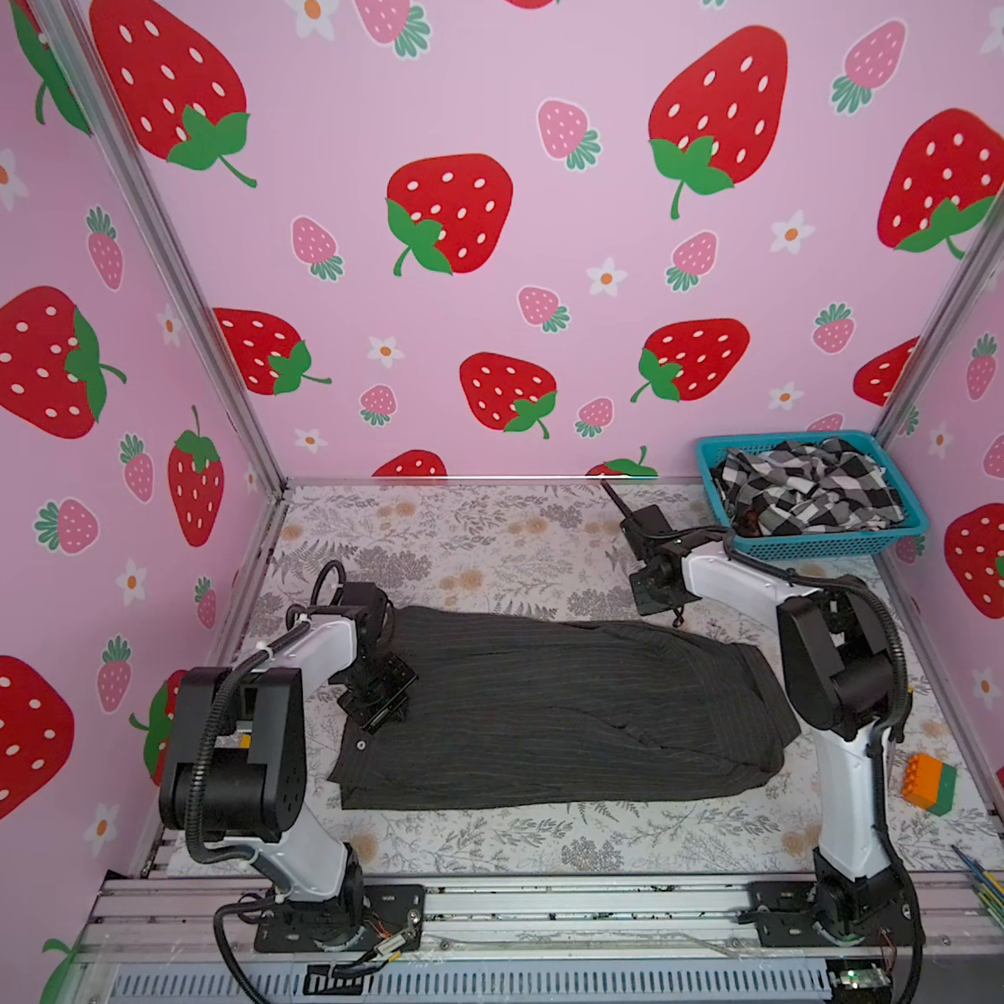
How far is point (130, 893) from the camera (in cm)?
78.9
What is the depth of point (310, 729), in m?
0.912
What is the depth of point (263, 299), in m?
0.972
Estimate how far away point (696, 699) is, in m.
0.906
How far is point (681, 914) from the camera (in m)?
0.766
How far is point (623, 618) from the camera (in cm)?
103.6
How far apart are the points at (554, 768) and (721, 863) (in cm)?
24.8
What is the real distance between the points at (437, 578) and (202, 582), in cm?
38.5
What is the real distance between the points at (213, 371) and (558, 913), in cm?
97.7
